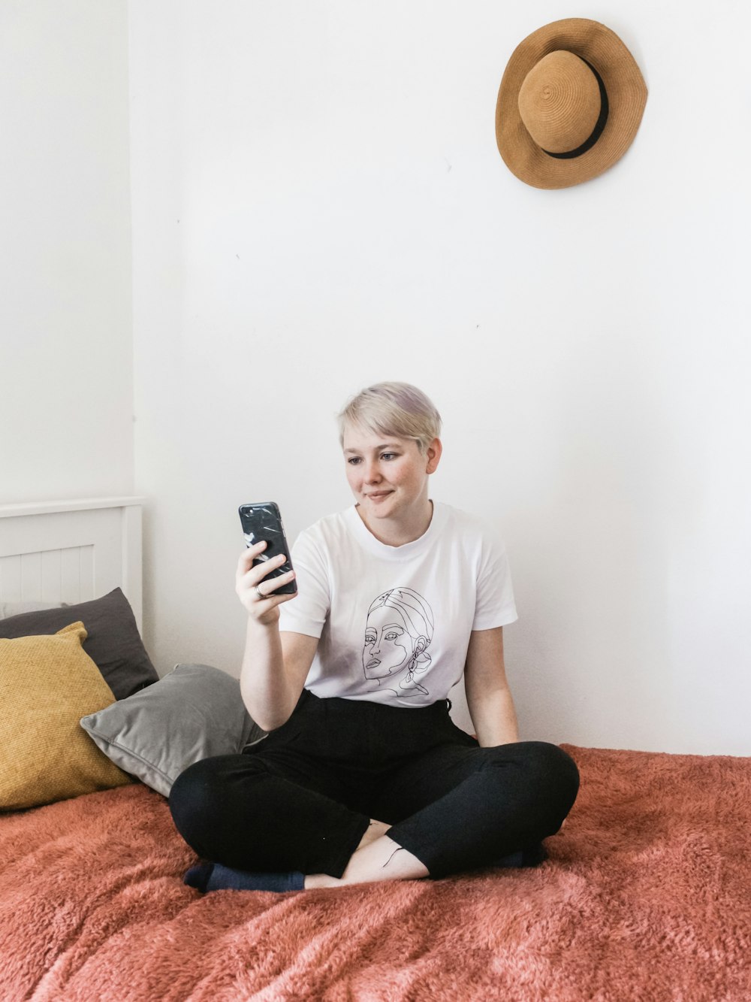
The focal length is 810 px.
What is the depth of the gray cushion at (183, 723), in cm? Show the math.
Opposite edges: (106, 755), (238, 681)
True size: about 28.9 cm
Apparent size = sqrt((238 - 106)^2 + (755 - 681)^2) = 151 px
Distance = focal length * true size / apparent size = 810 * 28.9 / 151 = 155.0 cm
